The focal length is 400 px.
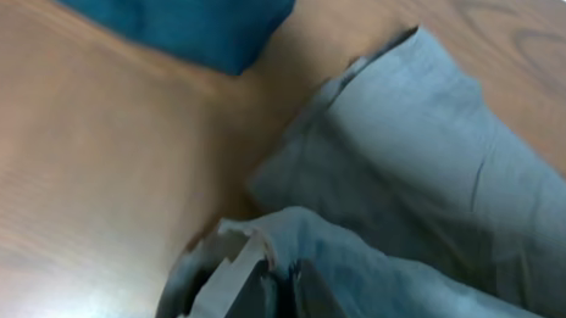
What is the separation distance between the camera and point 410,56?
43.6 cm

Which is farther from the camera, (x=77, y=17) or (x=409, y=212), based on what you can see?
(x=409, y=212)

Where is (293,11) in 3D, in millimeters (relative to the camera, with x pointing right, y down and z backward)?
(11, -157, -415)

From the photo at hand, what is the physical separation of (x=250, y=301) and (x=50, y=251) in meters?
0.30

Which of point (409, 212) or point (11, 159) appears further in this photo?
point (409, 212)

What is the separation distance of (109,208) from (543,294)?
45.0 cm

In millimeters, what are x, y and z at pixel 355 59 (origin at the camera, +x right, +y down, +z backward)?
(79, -109, -426)

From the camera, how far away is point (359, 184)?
15.73 inches

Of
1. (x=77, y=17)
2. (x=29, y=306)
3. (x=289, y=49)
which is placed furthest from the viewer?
(x=289, y=49)

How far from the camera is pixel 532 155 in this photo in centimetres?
46.8

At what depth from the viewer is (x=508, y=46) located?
0.49m

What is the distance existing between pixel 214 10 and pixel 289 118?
0.12m

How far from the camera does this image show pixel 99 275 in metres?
0.32

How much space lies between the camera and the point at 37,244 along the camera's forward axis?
31.2cm

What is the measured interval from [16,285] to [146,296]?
9.6 centimetres

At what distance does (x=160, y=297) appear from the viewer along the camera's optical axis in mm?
331

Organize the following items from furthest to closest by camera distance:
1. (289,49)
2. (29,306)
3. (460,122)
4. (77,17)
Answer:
(460,122), (289,49), (77,17), (29,306)

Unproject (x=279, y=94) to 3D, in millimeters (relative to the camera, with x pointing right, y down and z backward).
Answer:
(-3, -65, -394)

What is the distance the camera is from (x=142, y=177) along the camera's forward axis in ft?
1.13

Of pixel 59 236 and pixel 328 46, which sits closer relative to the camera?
pixel 59 236

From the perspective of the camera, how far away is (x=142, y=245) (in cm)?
33.4

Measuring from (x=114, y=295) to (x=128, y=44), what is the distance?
0.22 m

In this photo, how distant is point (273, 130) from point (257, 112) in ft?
0.08
